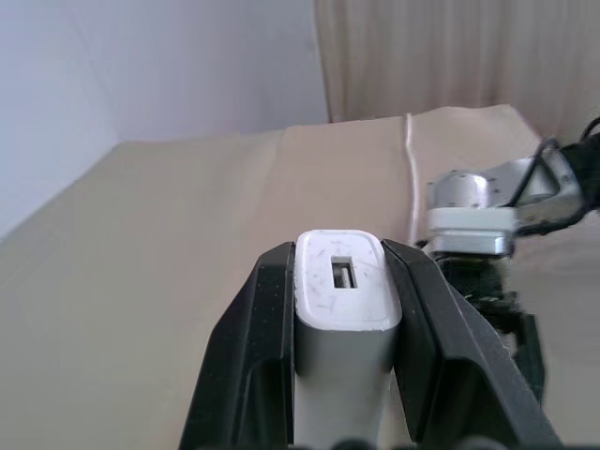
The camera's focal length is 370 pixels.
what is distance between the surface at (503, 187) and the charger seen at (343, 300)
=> Looks like 10.8 inches.
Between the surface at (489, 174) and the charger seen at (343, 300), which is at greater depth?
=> Looks like the surface at (489, 174).
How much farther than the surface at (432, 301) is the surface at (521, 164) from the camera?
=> Something like 9.1 inches.
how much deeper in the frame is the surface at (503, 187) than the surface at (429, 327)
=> Around 9.1 inches deeper.
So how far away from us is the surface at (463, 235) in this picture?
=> 8.8 inches from the camera.
